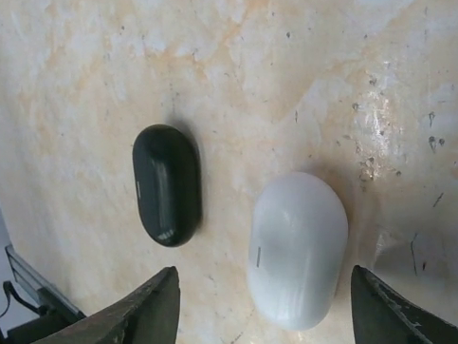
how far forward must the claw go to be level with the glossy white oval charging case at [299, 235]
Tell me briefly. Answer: 0.8 centimetres forward.
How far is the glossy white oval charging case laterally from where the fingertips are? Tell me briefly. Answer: About 1.1 centimetres to the right, I think.
